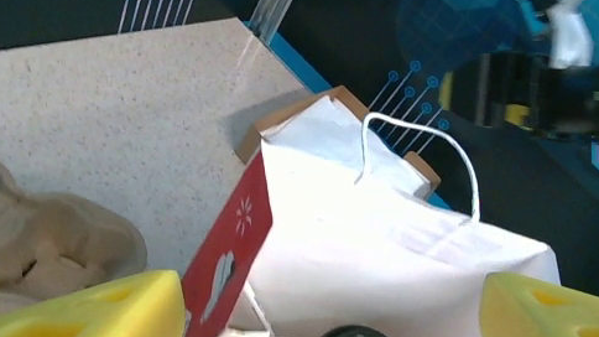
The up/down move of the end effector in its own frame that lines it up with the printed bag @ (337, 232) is 0.14 metres down.
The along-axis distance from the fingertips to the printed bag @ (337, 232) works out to 0.18 metres.
